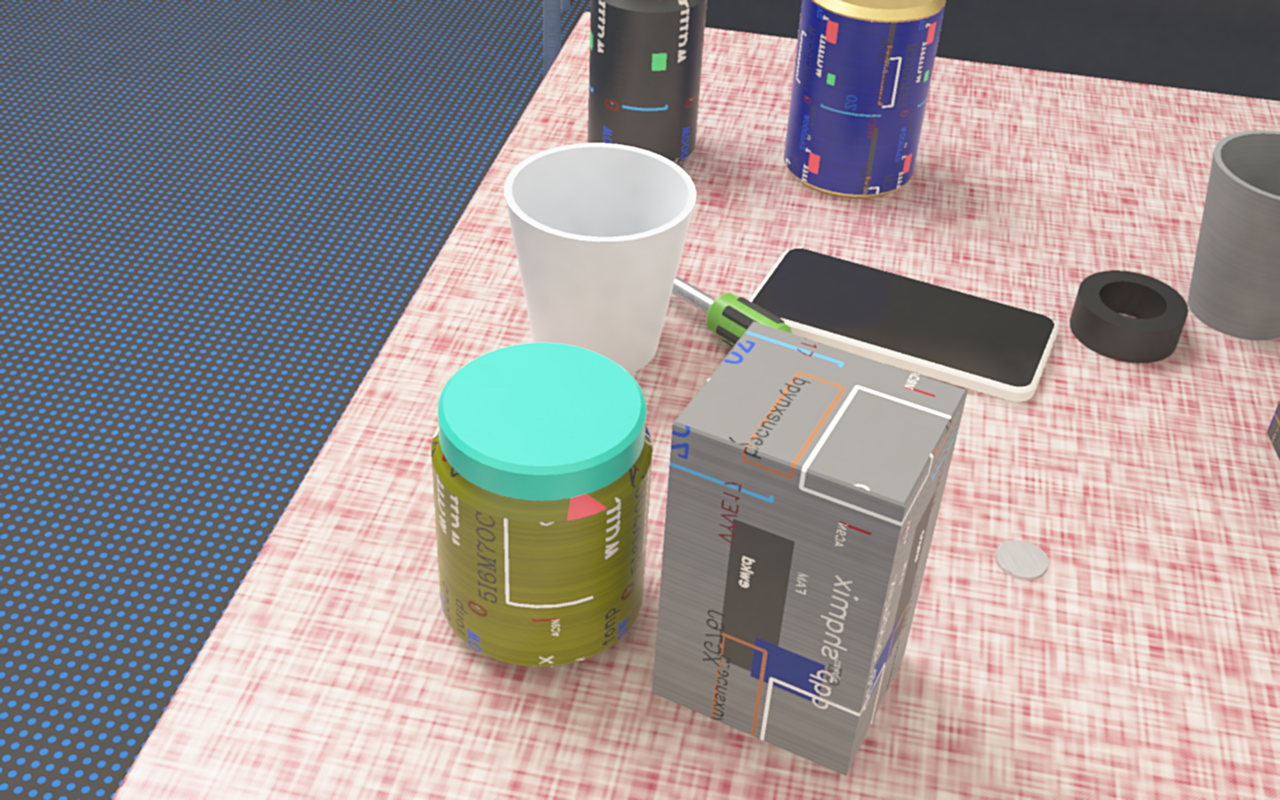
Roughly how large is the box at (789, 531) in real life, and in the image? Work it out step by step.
Physical size ≈ 13.8 cm
Endpoints: (742, 730), (834, 348)
Apparent size = √((834 - 742)² + (730 - 348)²) = 393 px
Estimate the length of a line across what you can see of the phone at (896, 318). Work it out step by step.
Physical size ≈ 14.0 cm
Endpoints: (764, 279), (1045, 363)
Apparent size = √((1045 - 764)² + (363 - 279)²) = 293 px
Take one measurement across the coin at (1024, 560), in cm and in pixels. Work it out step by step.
Physical size ≈ 2.1 cm
Endpoints: (996, 551), (1047, 568)
Apparent size = √((1047 - 996)² + (568 - 551)²) = 54 px
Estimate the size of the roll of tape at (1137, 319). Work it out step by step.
Physical size ≈ 5.0 cm
Endpoints: (1075, 301), (1181, 332)
Apparent size = √((1181 - 1075)² + (332 - 301)²) = 110 px
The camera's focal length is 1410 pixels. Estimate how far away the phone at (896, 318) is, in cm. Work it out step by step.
Distance from the camera = focal length · physical size / apparent size = 1410 · 14.0 / 293 = 67.4 cm
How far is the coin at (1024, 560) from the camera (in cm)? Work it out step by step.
Distance from the camera = focal length · physical size / apparent size = 1410 · 2.1 / 54 = 54.8 cm
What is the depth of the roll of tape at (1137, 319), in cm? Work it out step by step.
Distance from the camera = focal length · physical size / apparent size = 1410 · 5.0 / 110 = 64.1 cm
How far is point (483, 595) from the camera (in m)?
0.49
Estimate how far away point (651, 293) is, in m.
0.61
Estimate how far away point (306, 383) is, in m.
1.73
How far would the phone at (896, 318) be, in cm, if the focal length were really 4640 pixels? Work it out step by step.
Distance from the camera = focal length · physical size / apparent size = 4640 · 14.0 / 293 = 221.7 cm
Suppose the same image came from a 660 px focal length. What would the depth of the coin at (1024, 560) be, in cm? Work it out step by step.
Distance from the camera = focal length · physical size / apparent size = 660 · 2.1 / 54 = 25.7 cm
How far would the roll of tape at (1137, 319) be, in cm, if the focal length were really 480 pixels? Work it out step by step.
Distance from the camera = focal length · physical size / apparent size = 480 · 5.0 / 110 = 21.8 cm
